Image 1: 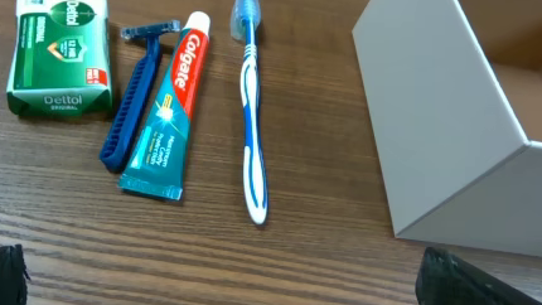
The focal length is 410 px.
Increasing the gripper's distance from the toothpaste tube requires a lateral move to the right.
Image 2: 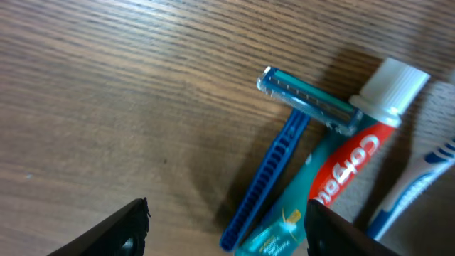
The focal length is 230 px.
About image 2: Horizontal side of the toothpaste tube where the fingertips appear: left
